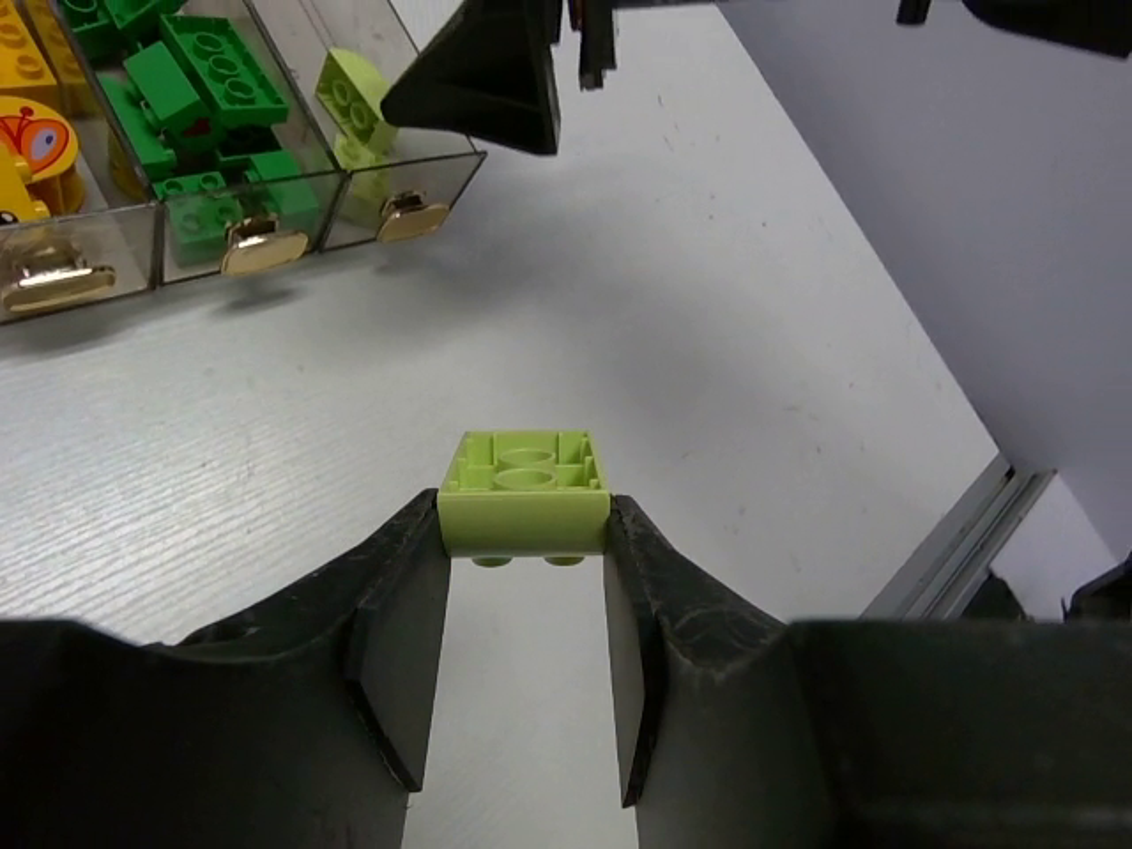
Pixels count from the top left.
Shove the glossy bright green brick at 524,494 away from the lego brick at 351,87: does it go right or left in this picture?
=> right
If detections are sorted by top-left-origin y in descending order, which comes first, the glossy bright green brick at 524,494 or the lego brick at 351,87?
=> the glossy bright green brick
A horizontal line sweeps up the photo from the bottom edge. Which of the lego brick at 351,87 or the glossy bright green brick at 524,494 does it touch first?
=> the glossy bright green brick
